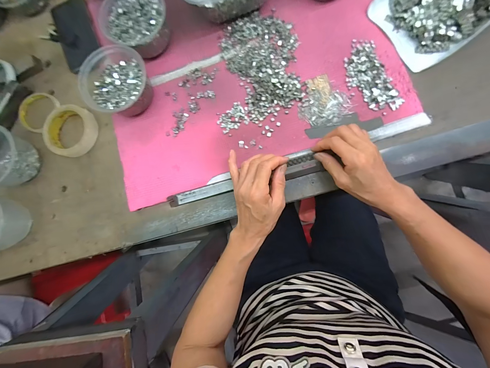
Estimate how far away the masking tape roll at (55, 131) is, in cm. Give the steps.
Endpoints: (41, 133), (98, 133)
Actual size: about 11.2 cm
Apparent size = 98 - 41 = 57 px
Focal length: about 210 px
Distance from the camera = focal length * actual size / apparent size = 210 * 11.2 / 57 = 41.3 cm
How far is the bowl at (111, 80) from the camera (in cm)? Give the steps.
Endpoints: (78, 87), (152, 87)
Actual size: about 13.2 cm
Apparent size = 152 - 78 = 74 px
Distance from the camera = focal length * actual size / apparent size = 210 * 13.2 / 74 = 37.5 cm
